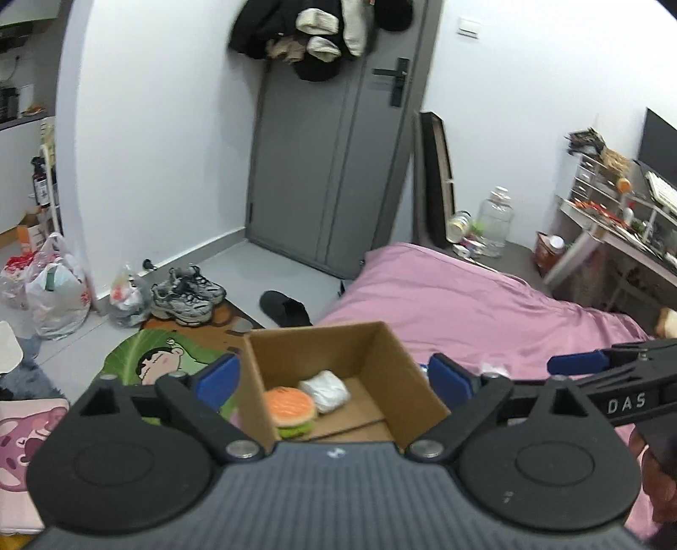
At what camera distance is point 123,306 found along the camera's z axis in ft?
3.036

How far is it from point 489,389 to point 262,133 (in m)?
1.605

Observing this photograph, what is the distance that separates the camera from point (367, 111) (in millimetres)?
1176

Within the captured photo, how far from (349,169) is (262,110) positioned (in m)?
0.558

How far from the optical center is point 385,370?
0.344m

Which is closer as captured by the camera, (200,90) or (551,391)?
(551,391)

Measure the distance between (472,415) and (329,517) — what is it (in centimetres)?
4.6

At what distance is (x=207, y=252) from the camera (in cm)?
146.8

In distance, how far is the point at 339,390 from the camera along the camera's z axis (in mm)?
330

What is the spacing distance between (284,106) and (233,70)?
31.4cm

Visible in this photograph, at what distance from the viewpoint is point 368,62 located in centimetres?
107.4

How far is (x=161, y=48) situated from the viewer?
0.754m

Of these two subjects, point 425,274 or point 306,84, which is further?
point 306,84

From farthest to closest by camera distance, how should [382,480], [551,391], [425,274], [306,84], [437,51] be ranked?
[306,84] → [437,51] → [425,274] → [551,391] → [382,480]

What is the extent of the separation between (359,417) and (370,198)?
1.136 m

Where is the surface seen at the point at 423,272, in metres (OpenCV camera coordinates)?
(0.189, -0.021, 0.659)

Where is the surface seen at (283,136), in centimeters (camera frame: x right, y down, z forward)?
(-24.9, -70.3, 139.0)

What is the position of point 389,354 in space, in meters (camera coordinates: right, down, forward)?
(0.059, 0.079, 0.337)

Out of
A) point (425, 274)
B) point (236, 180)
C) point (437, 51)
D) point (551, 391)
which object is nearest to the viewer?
point (551, 391)

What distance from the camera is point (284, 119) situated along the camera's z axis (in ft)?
4.423

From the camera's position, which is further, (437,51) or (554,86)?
(437,51)

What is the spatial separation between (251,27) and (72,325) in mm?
1350

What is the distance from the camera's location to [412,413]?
301 mm
